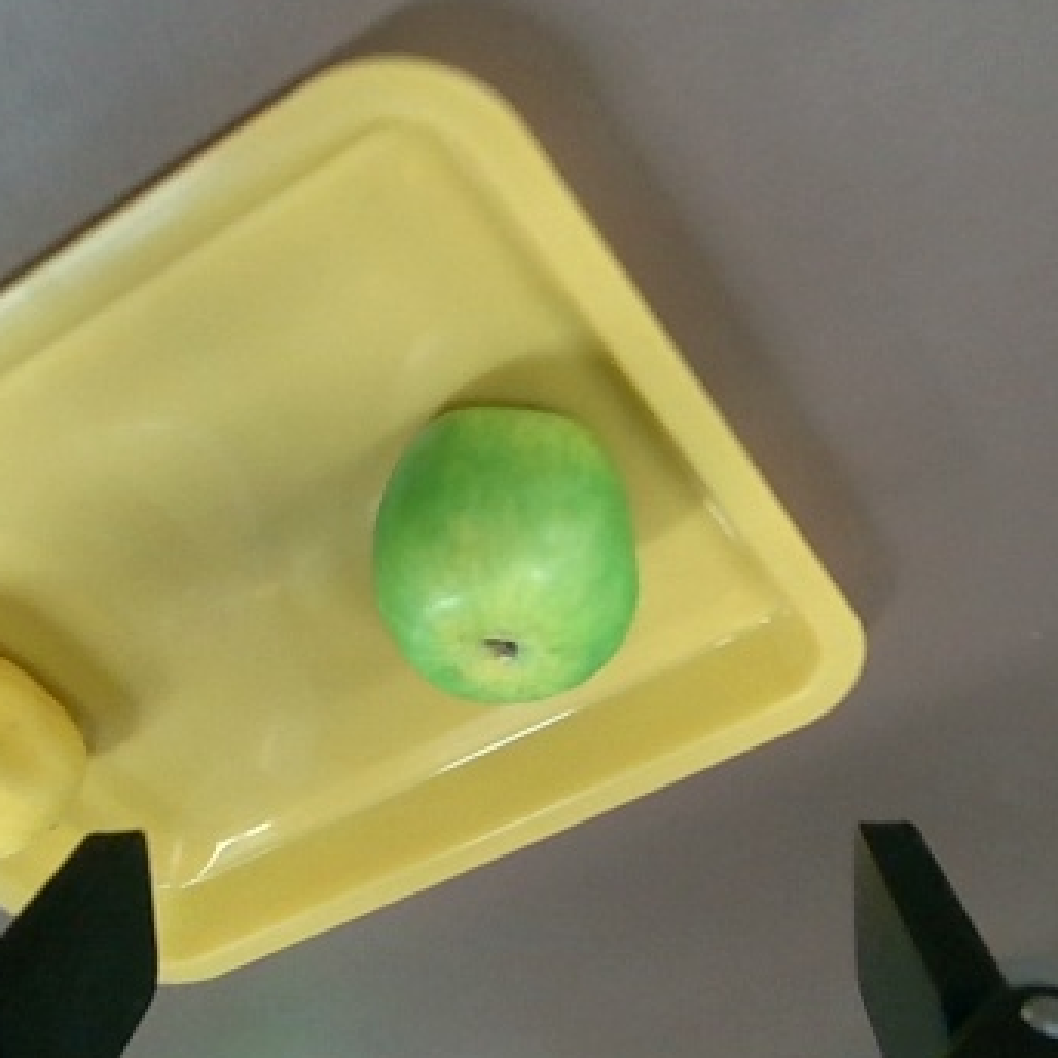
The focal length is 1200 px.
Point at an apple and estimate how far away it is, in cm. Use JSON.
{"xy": [504, 550], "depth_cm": 31.5}
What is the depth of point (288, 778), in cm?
45.6
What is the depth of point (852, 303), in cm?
34.8
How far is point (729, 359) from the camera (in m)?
0.357
